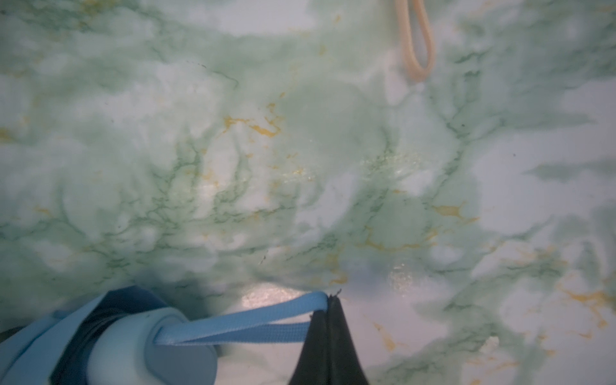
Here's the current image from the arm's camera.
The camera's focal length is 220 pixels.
Estimate the distance from the camera to pixel (167, 57). In cm, please. Reply in plain English.
I'd say 10.4 centimeters.
Estimate the distance from the camera to pixel (502, 210). In cm, please. Reply in plain English.
I'd say 10.4 centimeters.
Estimate the distance from the camera to pixel (438, 56). In cm, please. Reply in plain English.
I'd say 9.8 centimeters.
Estimate the distance from the camera to pixel (247, 355). In cm, please. Reply in plain English.
I'd say 12.0 centimeters.
